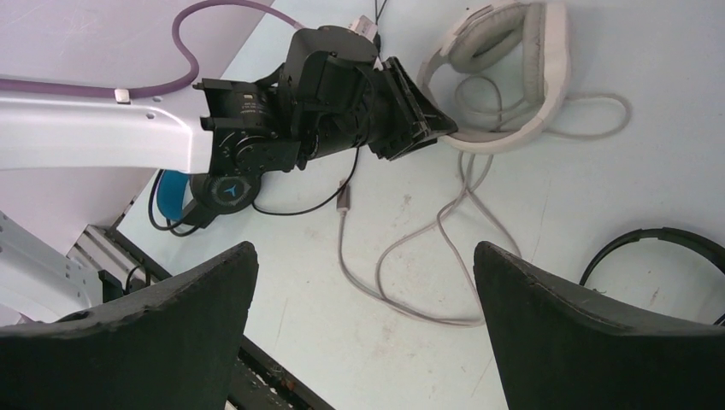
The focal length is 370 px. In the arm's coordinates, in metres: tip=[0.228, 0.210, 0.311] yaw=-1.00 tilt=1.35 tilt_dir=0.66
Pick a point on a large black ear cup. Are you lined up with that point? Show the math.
Large black ear cup: at (225, 194)
Spot straight below the gripper: (469, 331)
Offset right in the image ~ -0.312 m
Offset up in the image ~ 0.195 m
Image right, in the arm's axes = (cos(yaw), sin(yaw)) = (cos(-1.00), sin(-1.00)) = (0.540, -0.841)
Image up, in the arm's axes = (-sin(yaw), cos(yaw)) = (0.841, 0.540)
Move = offset right * image right + offset up * image up = -0.312 * (0.540, -0.841) + 0.195 * (0.841, 0.540) = (-0.004, 0.368) m
Goal = tip + move = (0.228, 0.210) + (-0.004, 0.368) = (0.224, 0.578) m
Distance to move = sqrt((-0.004)**2 + 0.368**2) = 0.368 m
Lined up (within 0.02 m)? 0.368 >= 0.02, so no
